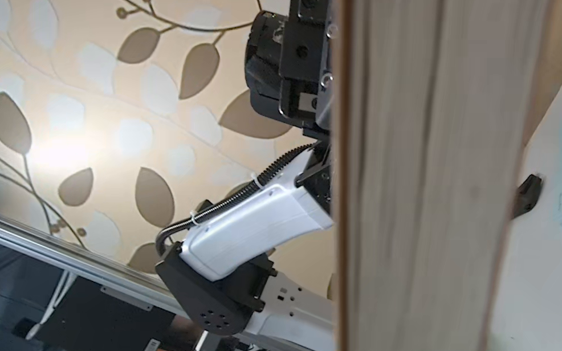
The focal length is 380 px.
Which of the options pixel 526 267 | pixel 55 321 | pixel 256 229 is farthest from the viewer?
pixel 55 321

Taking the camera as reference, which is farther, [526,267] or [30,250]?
[30,250]

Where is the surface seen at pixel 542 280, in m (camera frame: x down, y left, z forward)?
(0.138, -0.364, 0.458)

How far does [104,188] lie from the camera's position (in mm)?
882

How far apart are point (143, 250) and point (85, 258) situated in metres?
0.111

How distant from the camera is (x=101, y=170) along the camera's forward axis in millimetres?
873

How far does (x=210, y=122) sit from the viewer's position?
80.6 centimetres

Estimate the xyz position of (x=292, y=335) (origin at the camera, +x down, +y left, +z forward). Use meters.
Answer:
(0.182, -0.018, 0.473)

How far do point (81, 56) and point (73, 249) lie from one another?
1.204 ft

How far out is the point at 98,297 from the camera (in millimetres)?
1020

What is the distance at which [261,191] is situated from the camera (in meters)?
0.378

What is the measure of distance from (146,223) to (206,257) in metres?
0.489

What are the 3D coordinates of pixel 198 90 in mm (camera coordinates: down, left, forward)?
(-150, 141, 796)

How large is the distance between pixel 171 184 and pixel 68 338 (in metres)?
0.465

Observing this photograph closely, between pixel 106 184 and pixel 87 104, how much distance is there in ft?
0.481

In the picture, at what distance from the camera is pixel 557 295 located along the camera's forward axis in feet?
1.381

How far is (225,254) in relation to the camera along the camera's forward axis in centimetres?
42.2

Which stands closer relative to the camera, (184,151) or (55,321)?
(184,151)

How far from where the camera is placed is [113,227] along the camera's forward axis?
0.902 meters

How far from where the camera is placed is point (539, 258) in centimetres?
48.1

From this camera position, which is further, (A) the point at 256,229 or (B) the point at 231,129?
(B) the point at 231,129

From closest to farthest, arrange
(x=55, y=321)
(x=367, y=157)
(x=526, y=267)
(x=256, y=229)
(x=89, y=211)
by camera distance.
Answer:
(x=367, y=157)
(x=256, y=229)
(x=526, y=267)
(x=89, y=211)
(x=55, y=321)

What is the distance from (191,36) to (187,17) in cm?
3.1
